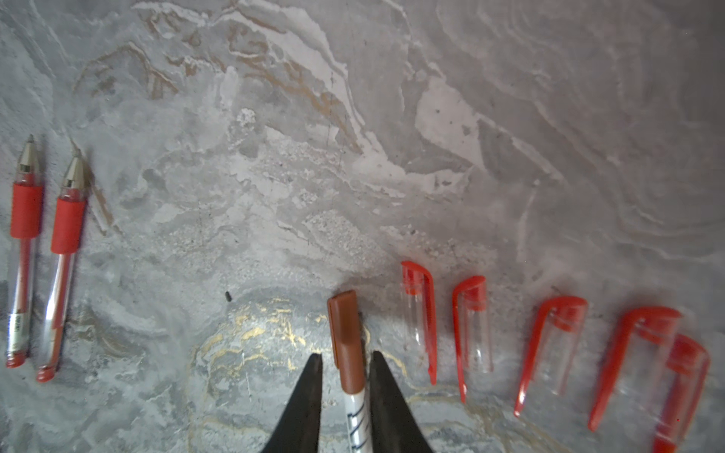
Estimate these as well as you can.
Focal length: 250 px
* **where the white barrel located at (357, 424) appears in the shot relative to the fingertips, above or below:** below
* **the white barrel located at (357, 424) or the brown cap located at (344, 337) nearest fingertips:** brown cap
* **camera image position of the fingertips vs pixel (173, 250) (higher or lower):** lower
